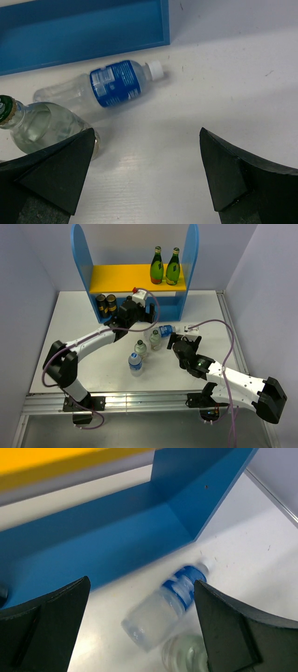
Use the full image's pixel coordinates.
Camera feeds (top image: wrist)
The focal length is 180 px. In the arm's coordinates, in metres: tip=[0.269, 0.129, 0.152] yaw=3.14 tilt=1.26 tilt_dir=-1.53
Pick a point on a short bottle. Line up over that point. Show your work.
Short bottle: at (42, 128)
Where the gripper would land: (163, 157)
Error right in the picture ~ -0.111 m
Error up in the picture ~ 0.013 m
Picture right, in the arm's axes = (cos(yaw), sin(yaw)) = (cos(3.14), sin(3.14)) = (-1.000, 0.002)
Picture up, in the arm's axes = (-sin(yaw), cos(yaw)) = (-0.002, -1.000)
Move = error right * picture right + error up * picture up = -0.111 * (-1.000, 0.002) + 0.013 * (-0.002, -1.000) = (0.111, -0.013) m
Target = tip + move = (0.269, 0.129) + (0.111, -0.013) = (0.380, 0.116) m
Length of the move = sqrt(0.111**2 + (-0.013)**2) = 0.112 m
Lined up to begin with (within 0.02 m)? 0.112 >= 0.02, so no
